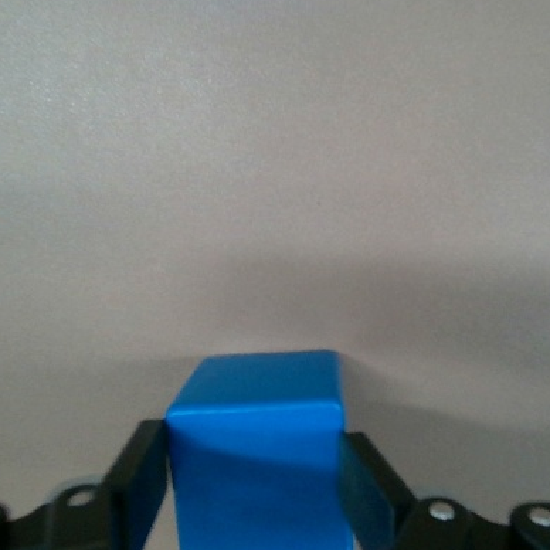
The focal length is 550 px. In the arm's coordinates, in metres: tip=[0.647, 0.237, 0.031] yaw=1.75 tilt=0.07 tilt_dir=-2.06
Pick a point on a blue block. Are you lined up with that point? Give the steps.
Blue block: pixel (258, 444)
Where the gripper would land: (260, 452)
Gap right in the picture ≈ 0.001 m
Gap up in the picture ≈ 0.009 m
Picture right, in the arm's axes = (cos(yaw), sin(yaw)) = (cos(1.75), sin(1.75)) = (-0.178, 0.984)
Picture up, in the arm's axes = (-sin(yaw), cos(yaw)) = (-0.984, -0.178)
Move = gap right * picture right + gap up * picture up = 0.001 * (-0.178, 0.984) + 0.009 * (-0.984, -0.178) = (-0.009, -0.001) m
Target = tip + move = (0.647, 0.237) + (-0.009, -0.001) = (0.638, 0.236) m
Distance to move = sqrt((-0.009)^2 + (-0.001)^2) = 0.009 m
Lined up (within 0.02 m)? 0.009 < 0.02, so yes
